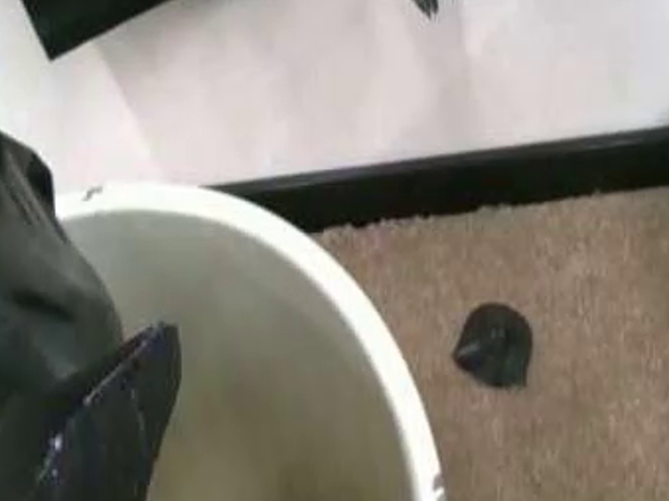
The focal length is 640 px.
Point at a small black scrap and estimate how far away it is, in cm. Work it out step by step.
Position in the image: (494, 342)
Edge pixels: (458, 336), (531, 353)
Size in pixels = √((531 - 458)² + (353 - 336)²) = 75 px
Actual size ≈ 6.2 cm
Depth = focal length × actual size / size in pixels = 640 × 6.2 / 75 = 52.9 cm
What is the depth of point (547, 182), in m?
0.589
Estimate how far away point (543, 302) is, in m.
0.559
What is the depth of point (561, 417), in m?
0.512
